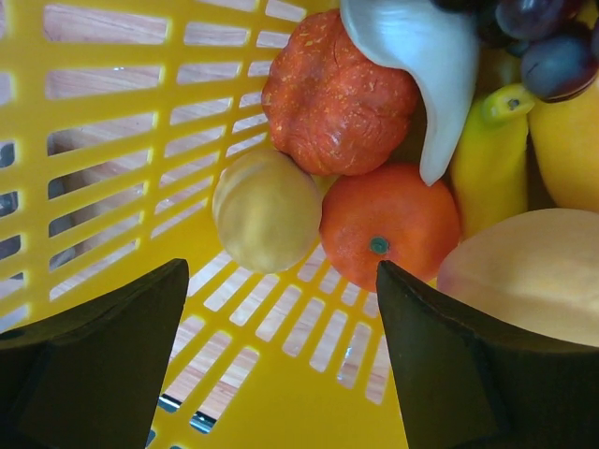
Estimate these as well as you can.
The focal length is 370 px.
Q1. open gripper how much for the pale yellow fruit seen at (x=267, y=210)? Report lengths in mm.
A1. The pale yellow fruit seen at (x=267, y=210): about 63 mm.

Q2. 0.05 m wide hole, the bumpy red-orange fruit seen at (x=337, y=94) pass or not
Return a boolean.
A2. False

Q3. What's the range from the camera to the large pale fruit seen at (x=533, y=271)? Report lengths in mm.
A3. Looks like 134 mm.

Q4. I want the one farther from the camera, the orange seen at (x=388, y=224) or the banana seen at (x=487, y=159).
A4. It's the orange.

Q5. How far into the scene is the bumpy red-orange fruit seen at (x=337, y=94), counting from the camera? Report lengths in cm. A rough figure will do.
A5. I'd estimate 16 cm.

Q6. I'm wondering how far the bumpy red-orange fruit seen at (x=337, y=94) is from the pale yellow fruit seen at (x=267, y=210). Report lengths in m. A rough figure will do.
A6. About 0.06 m.

